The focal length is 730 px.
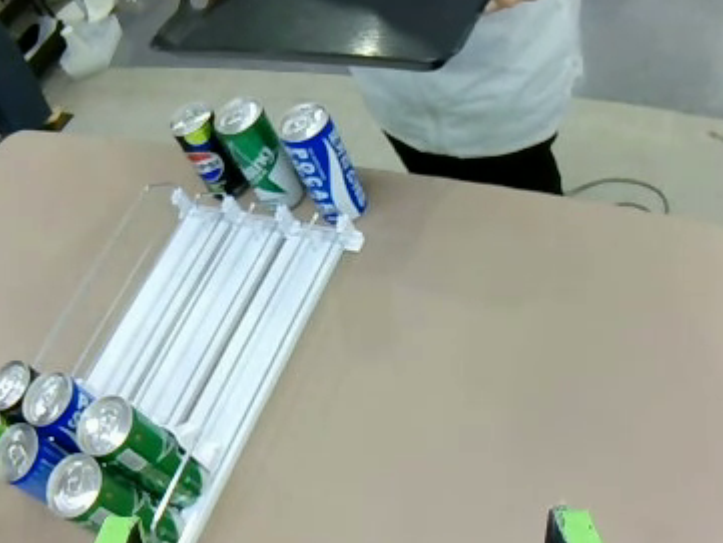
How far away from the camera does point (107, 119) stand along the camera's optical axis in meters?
2.67

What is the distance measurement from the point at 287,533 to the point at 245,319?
0.23 m

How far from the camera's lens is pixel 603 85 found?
2021 millimetres

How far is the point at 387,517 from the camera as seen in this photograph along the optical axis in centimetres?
57.2

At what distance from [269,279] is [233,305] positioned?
0.150ft

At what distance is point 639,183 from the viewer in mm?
1786

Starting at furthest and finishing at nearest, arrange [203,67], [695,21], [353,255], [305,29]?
[203,67]
[695,21]
[353,255]
[305,29]

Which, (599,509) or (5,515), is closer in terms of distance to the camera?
(599,509)

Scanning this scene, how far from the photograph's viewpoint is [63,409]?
55.0 cm

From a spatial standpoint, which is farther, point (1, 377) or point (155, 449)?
point (1, 377)

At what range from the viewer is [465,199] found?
2.417 feet

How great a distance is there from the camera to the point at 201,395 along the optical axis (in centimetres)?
68.7

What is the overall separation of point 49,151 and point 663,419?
0.93 m

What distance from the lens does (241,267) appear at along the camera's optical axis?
766mm

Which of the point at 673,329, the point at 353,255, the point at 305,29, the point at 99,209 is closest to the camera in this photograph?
the point at 673,329

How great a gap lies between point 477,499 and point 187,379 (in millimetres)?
313

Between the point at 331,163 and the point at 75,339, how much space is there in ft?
1.19

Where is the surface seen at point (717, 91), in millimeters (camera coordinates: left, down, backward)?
(-1033, -530, -1895)

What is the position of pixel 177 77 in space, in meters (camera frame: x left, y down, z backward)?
(0.713, -0.756, -2.692)

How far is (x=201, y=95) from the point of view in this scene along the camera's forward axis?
2.56 metres

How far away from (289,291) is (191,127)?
0.21m

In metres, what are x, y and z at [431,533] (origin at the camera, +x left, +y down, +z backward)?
(-0.056, 0.209, -0.554)
